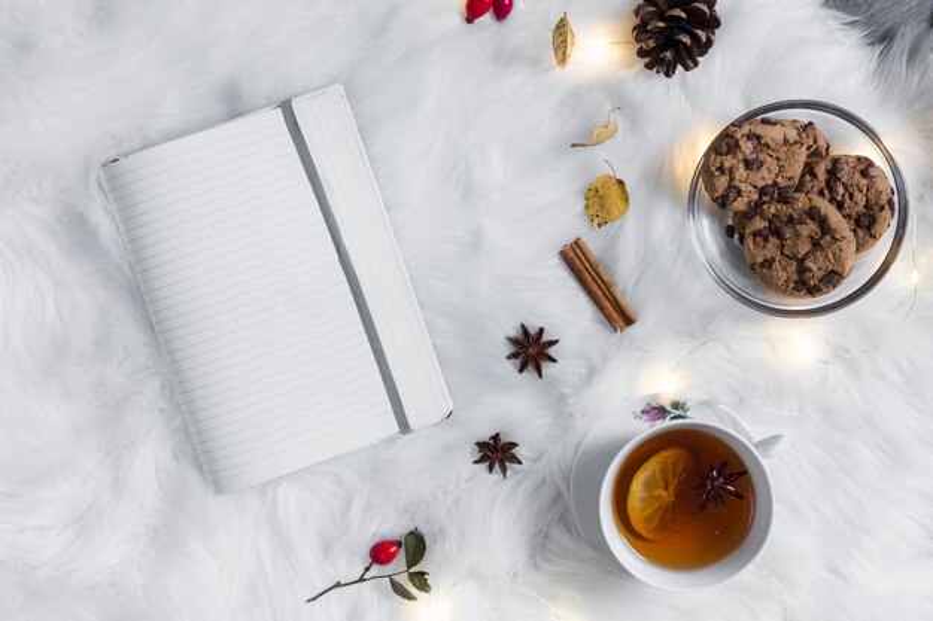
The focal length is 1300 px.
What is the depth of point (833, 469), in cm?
79.3
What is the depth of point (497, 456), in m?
0.78
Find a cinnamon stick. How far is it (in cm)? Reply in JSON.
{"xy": [598, 285], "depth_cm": 78.1}
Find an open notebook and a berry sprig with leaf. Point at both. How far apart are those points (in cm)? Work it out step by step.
Open notebook: at (276, 289), depth ≈ 74.8 cm
Berry sprig with leaf: at (386, 559), depth ≈ 78.1 cm
Offset across the image ≈ 17.3 cm
Depth offset = 78.1 - 74.8 = 3.3 cm
Total distance = sqrt(offset across the image^2 + depth offset^2) = sqrt(17.3^2 + 3.3^2) = 17.6 cm
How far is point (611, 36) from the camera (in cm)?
77.9
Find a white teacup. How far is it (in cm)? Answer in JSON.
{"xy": [605, 474], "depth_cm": 71.8}
